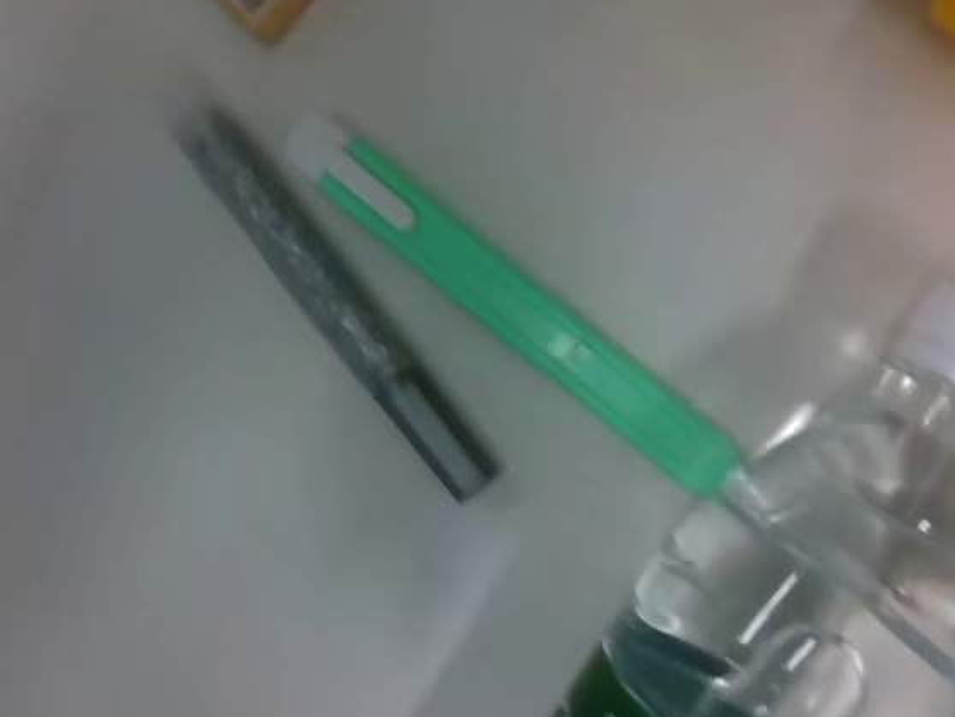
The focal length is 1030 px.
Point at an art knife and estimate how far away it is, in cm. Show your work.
Position in the image: (524, 329)
Edge pixels: (295, 126), (722, 475)
Size in pixels = √((722 - 295)² + (475 - 126)²) = 551 px
Actual size ≈ 12.3 cm
Depth = focal length · actual size / size in pixels = 1030 · 12.3 / 551 = 23.0 cm
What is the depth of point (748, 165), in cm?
22.1
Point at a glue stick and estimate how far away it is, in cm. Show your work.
Position in the image: (334, 329)
Edge pixels: (311, 321), (360, 284)
Size in pixels = √((360 - 311)² + (321 - 284)²) = 61 px
Actual size ≈ 1.4 cm
Depth = focal length · actual size / size in pixels = 1030 · 1.4 / 61 = 23.6 cm
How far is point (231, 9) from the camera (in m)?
0.242
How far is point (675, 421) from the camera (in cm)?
21.9
